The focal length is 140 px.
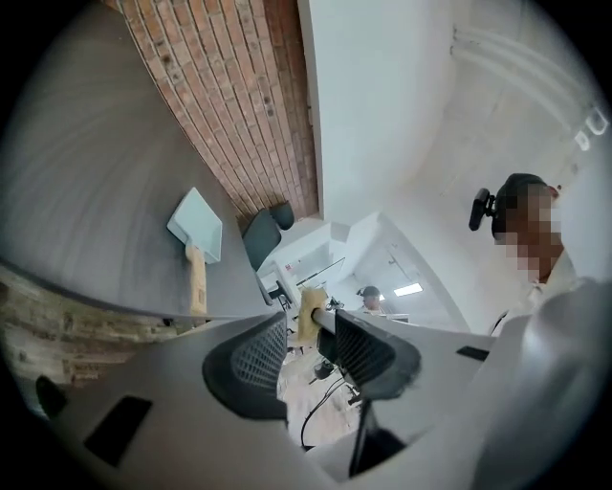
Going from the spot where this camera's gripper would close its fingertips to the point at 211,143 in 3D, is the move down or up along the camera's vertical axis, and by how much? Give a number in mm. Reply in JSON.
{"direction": "up", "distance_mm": 566}

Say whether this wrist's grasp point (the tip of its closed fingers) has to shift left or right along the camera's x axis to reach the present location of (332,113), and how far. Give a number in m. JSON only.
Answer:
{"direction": "right", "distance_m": 0.119}

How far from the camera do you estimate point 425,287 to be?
2.680m

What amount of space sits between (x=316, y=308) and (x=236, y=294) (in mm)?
304

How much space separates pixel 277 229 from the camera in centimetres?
130.6

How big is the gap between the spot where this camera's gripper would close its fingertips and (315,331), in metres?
0.160

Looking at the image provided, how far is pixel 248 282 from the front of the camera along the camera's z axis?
21.72 inches

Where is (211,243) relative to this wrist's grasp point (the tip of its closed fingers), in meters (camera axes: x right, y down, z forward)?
(-0.305, -0.051, 0.282)

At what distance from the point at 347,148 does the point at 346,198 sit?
55.2cm

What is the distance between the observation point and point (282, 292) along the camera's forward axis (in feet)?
4.113

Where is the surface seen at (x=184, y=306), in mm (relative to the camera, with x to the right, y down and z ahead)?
(-221, 114, 196)

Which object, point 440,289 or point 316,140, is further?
point 440,289

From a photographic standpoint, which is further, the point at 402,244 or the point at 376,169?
the point at 402,244

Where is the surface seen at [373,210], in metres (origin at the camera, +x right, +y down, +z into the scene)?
(0.734, -0.374, 1.549)

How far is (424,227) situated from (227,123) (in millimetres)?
2060

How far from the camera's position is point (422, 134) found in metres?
1.061

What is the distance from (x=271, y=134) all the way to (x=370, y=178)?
1.022 meters

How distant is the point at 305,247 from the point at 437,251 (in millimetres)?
1544

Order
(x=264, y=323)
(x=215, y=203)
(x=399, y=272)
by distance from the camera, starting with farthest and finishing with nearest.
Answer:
(x=399, y=272) → (x=215, y=203) → (x=264, y=323)

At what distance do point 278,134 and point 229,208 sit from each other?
0.522 metres

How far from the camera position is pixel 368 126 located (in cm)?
79.3

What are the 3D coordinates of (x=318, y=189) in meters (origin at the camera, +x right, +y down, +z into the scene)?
(0.084, -0.457, 1.203)

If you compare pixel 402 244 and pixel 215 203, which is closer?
pixel 215 203

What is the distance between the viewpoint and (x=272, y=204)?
1.160 m

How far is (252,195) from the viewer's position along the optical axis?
3.251 feet

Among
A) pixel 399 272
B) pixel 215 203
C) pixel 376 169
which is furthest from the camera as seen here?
pixel 399 272

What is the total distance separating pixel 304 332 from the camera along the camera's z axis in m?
0.224
